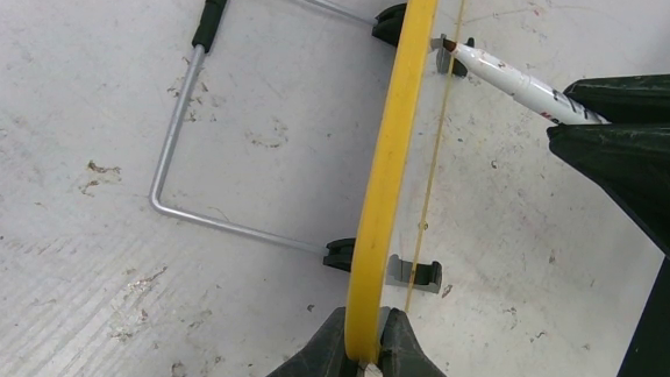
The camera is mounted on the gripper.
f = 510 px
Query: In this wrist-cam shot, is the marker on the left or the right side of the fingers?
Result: Hmm, right.
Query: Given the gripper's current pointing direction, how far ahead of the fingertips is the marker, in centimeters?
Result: 7.5 cm forward.
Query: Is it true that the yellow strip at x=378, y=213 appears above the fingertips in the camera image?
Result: Yes.
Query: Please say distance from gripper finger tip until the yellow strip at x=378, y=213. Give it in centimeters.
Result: Approximately 6.6 cm.
